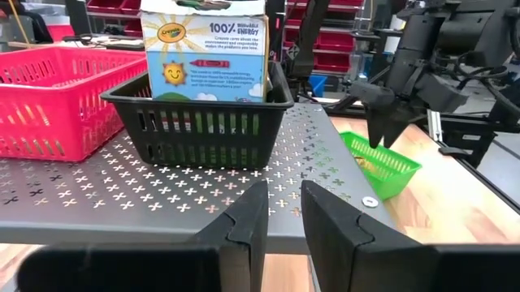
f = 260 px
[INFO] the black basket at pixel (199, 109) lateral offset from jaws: Left: 4.7 cm.
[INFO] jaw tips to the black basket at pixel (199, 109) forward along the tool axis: 5.7 cm.
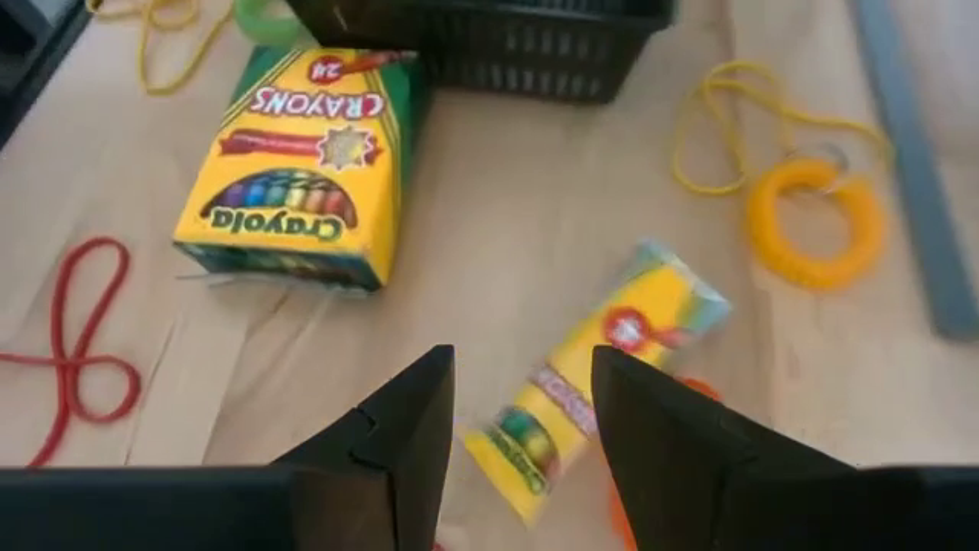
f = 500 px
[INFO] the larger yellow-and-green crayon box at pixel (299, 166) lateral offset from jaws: Left: 8.0 cm.
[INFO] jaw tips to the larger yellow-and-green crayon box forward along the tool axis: 9.3 cm.
